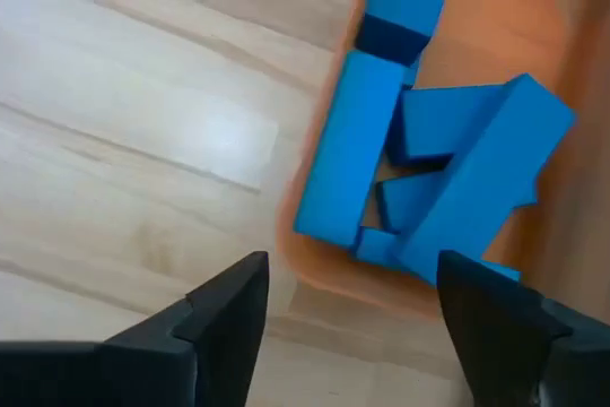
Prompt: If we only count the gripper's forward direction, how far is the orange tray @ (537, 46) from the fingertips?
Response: 11.9 centimeters

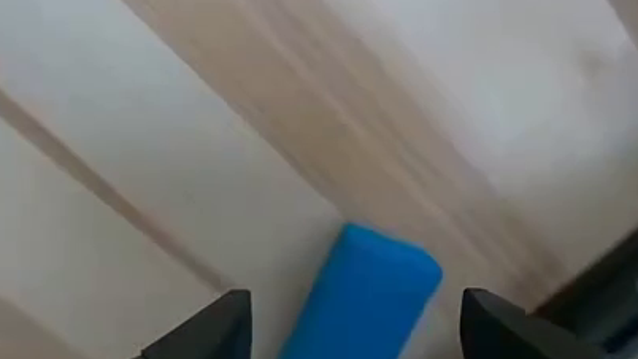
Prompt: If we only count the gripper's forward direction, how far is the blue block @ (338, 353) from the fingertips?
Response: 3.0 centimeters

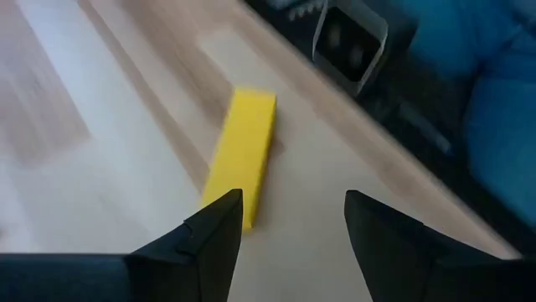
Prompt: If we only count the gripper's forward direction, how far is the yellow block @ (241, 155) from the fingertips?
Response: 3.6 centimeters

